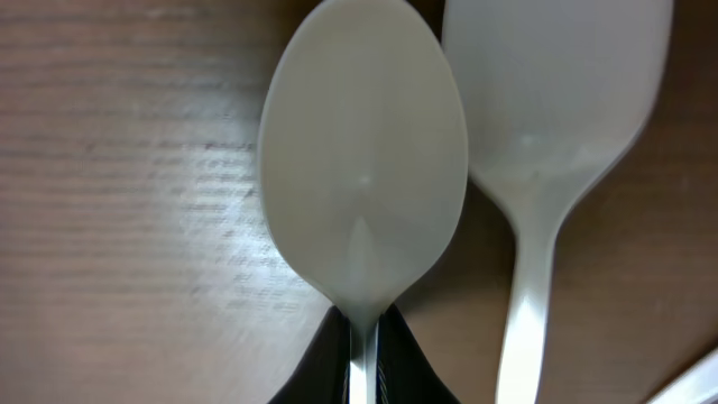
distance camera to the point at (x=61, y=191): 8.1 cm
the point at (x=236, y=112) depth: 7.3 cm
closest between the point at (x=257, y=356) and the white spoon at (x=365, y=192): the white spoon at (x=365, y=192)
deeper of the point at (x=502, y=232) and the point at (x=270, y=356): the point at (x=270, y=356)
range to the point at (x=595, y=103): 7.1 cm
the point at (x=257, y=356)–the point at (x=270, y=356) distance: 0.4 cm
